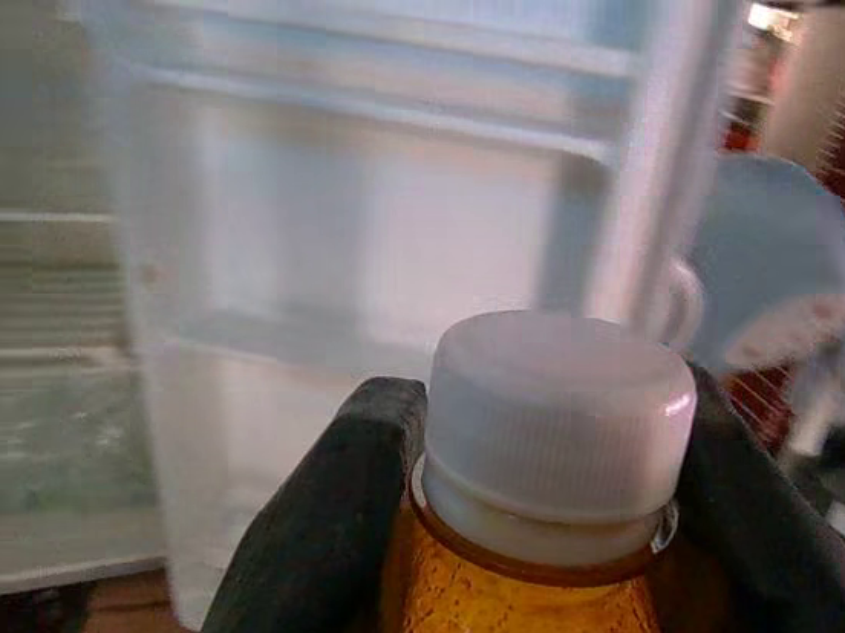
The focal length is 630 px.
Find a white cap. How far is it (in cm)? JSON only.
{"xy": [559, 424], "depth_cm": 5.9}
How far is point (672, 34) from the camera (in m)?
0.303
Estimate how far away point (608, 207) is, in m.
0.398
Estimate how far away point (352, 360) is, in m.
0.460
